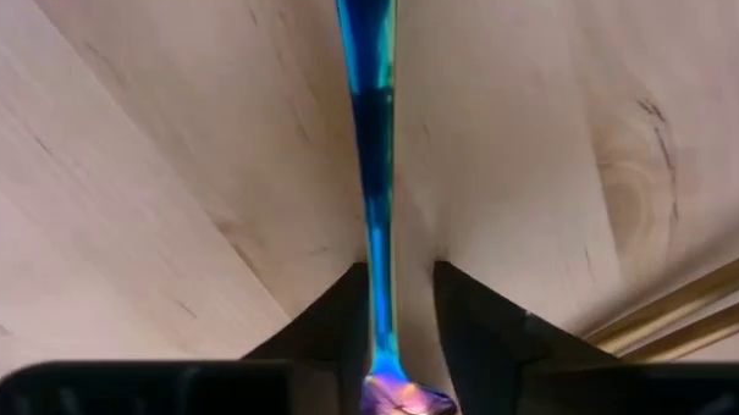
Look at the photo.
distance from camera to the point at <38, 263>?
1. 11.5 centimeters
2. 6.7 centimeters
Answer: 1. 11.5 centimeters
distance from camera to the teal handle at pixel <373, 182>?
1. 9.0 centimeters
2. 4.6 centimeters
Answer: 1. 9.0 centimeters
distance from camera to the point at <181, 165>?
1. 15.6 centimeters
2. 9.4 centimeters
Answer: 2. 9.4 centimeters
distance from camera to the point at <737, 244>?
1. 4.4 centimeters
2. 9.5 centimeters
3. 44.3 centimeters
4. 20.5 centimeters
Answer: 2. 9.5 centimeters
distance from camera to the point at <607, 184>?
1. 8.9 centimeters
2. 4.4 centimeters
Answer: 1. 8.9 centimeters
